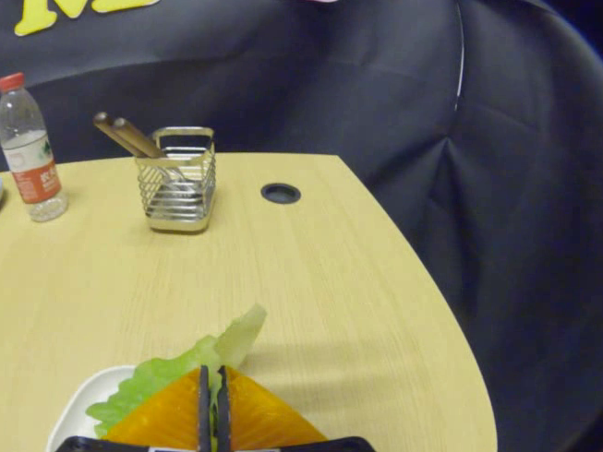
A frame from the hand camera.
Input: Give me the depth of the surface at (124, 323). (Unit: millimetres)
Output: About 208 millimetres.
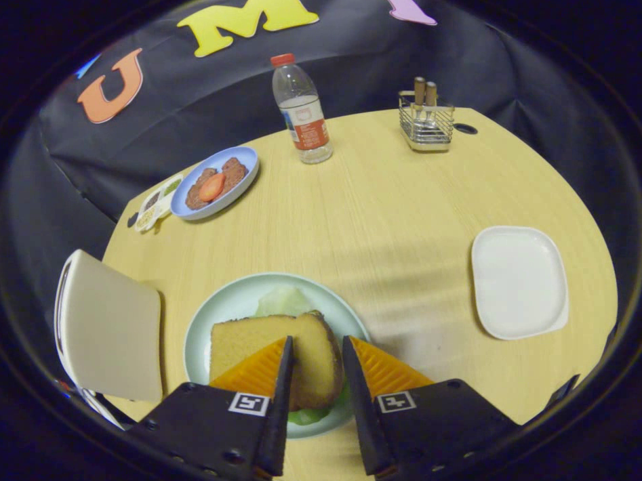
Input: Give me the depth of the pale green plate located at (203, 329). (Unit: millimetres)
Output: About 203 millimetres.
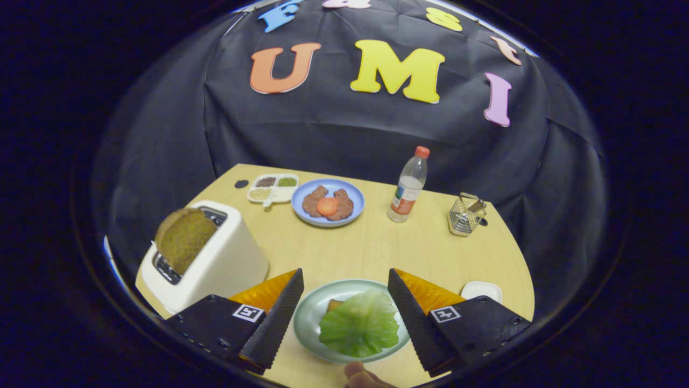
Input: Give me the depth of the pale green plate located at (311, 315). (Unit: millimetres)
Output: About 219 millimetres.
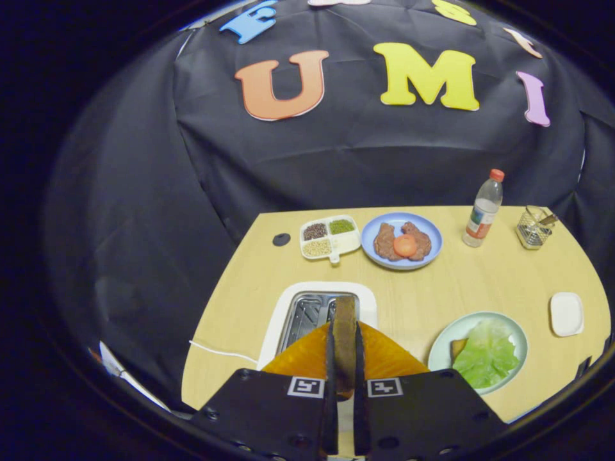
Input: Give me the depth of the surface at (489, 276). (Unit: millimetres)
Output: About 322 millimetres.
